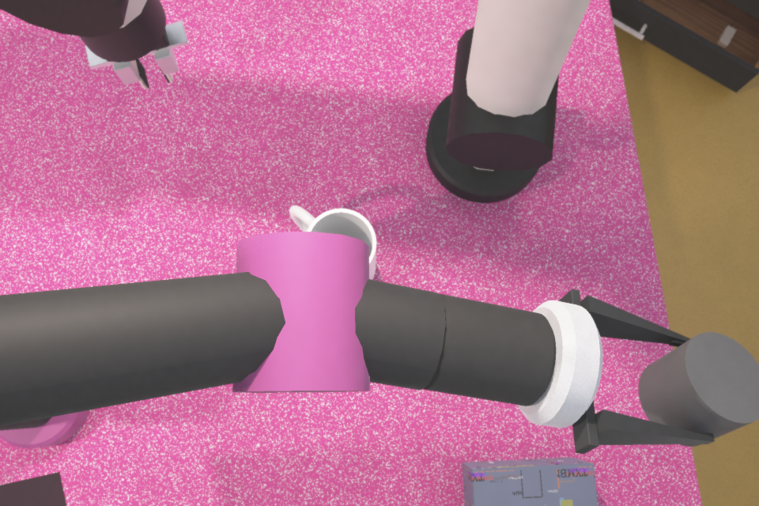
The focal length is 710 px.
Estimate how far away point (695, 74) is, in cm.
160.7
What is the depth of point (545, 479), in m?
0.646
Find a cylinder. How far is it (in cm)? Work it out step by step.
Position in the image: (702, 387)
Opposite edges: (682, 345), (722, 434)
Span in pixels = √((722 - 682)² + (434 - 345)²) = 98 px
Real span ≈ 5.5 cm
Distance = focal length · real span / span in pixels = 710 · 5.5 / 98 = 39.8 cm
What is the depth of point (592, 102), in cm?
79.8
